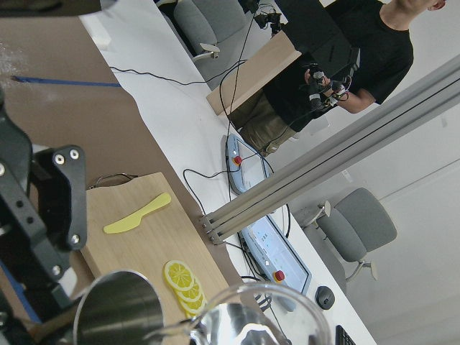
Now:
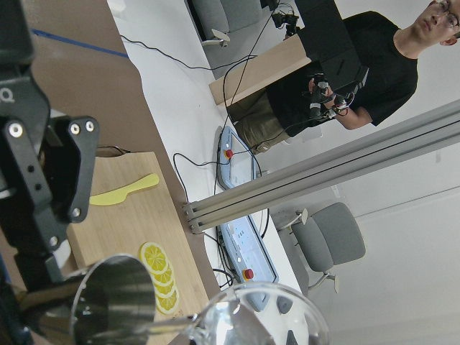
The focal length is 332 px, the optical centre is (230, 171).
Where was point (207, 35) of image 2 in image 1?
[197, 50]
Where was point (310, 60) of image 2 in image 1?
[300, 53]
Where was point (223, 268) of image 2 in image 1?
[252, 274]
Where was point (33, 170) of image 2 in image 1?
[22, 205]
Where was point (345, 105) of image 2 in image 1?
[344, 89]
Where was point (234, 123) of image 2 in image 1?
[238, 129]
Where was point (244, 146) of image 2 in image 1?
[252, 150]
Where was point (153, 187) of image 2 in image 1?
[166, 206]
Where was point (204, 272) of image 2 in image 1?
[233, 281]
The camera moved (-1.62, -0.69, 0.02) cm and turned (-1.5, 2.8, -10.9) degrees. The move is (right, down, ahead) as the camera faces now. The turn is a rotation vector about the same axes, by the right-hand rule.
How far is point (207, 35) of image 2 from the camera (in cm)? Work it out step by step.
Match in image 1: (197, 50)
Lens distortion: small
With the camera's turn undone = (197, 50) rotated by (1.5, -2.8, 10.9) degrees = (205, 34)
Disparity in x = 205 - 207 = -2 px, too small to triangulate
Estimated depth ~ 228.2 cm
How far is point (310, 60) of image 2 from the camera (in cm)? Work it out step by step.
Match in image 1: (300, 53)
Lens distortion: small
With the camera's turn undone = (300, 53) rotated by (1.5, -2.8, 10.9) degrees = (306, 58)
Disparity in x = 306 - 310 = -4 px, too small to triangulate
Estimated depth ~ 123.4 cm
